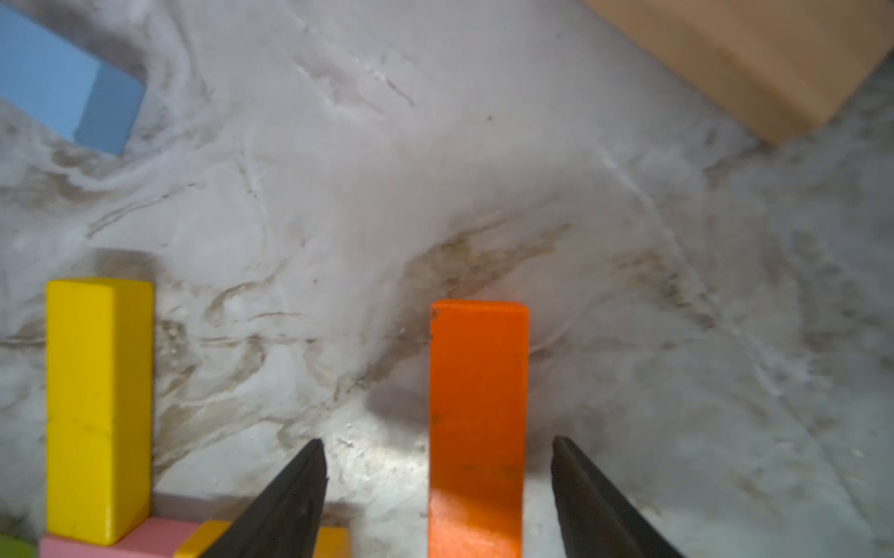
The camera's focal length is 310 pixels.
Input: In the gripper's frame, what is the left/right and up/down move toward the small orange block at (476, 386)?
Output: right 0.010 metres and up 0.020 metres
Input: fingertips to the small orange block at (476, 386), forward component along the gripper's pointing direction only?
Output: approx. 0.006 metres
